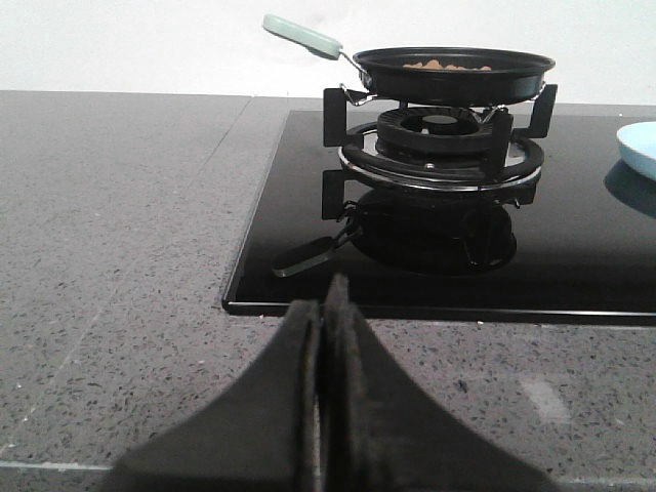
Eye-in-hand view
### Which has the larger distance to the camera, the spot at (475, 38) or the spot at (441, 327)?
spot at (475, 38)

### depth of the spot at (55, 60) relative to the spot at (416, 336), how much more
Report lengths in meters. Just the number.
0.46

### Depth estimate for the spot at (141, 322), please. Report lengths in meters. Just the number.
0.24

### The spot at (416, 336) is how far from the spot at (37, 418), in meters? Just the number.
0.16

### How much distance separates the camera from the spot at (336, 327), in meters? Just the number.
0.11

